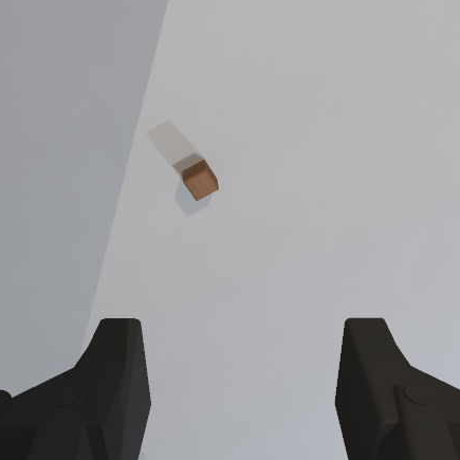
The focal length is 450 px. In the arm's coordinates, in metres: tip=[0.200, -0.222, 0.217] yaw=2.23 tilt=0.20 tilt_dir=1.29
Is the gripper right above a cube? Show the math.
Cube: pixel (200, 180)
Spot straight below the gripper: (200, 87)
Error right in the image: about -0.004 m
Error up in the image: about -0.054 m
Image right, in the arm's axes = (cos(yaw), sin(yaw)) = (cos(2.23), sin(2.23)) = (-0.612, 0.790)
Image up, in the arm's axes = (-sin(yaw), cos(yaw)) = (-0.790, -0.612)
Move = error right * image right + error up * image up = -0.004 * (-0.612, 0.790) + (-0.054) * (-0.790, -0.612) = (0.045, 0.030) m
Goal = tip + move = (0.200, -0.222) + (0.045, 0.030) = (0.245, -0.192) m
Distance to move = sqrt(0.045^2 + 0.030^2) = 0.054 m
Lined up (within 0.02 m)? 0.054 >= 0.02, so no
